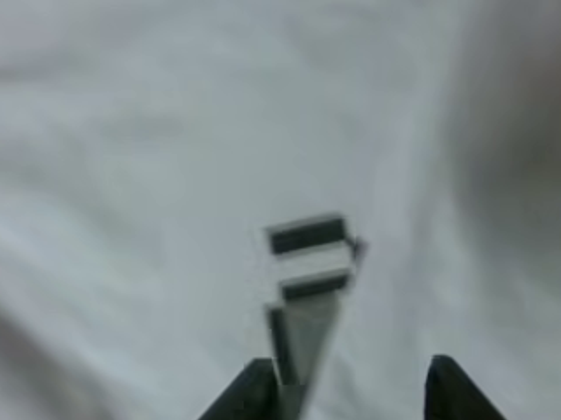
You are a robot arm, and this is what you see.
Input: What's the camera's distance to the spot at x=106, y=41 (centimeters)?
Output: Around 18.7 cm.
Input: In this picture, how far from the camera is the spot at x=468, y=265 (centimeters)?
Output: Approximately 17.2 cm.
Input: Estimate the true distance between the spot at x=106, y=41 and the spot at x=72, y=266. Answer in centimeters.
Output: Estimated: 7.4 cm.
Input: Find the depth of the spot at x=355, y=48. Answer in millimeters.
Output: The spot at x=355, y=48 sits about 171 mm away.
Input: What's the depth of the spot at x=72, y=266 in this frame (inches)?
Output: Its depth is about 7.8 in.
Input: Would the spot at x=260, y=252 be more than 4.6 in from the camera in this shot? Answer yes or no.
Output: yes
